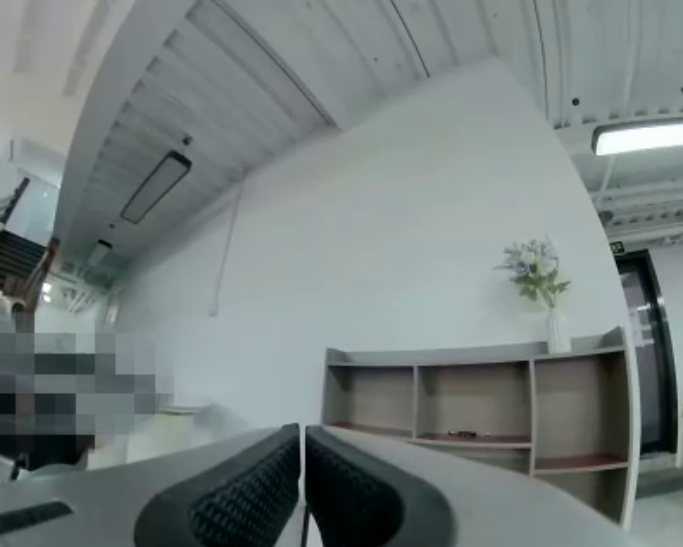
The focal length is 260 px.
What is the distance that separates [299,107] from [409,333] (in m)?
1.650

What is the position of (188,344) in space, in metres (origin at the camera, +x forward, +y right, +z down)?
(1.607, -1.079, 0.498)

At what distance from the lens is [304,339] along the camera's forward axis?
1132 mm

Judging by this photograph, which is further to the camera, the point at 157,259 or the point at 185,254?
the point at 157,259

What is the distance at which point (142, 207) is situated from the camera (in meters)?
1.924

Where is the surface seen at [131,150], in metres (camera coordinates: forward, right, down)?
(1.765, -1.798, -1.141)

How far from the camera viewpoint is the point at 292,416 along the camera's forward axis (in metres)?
0.999

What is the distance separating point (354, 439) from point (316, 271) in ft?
3.841

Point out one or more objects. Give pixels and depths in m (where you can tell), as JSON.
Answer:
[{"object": "small plant", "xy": [533, 276], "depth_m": 0.624}, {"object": "small dark-edged rectangle", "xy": [309, 537]}]

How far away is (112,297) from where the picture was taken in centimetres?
351.9

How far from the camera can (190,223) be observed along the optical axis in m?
2.431

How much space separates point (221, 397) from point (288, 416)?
509 millimetres

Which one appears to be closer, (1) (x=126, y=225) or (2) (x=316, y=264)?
(2) (x=316, y=264)

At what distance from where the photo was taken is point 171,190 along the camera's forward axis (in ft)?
7.371

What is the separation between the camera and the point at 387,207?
1189 mm

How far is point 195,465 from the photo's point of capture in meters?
0.054

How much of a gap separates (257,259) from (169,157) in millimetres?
982
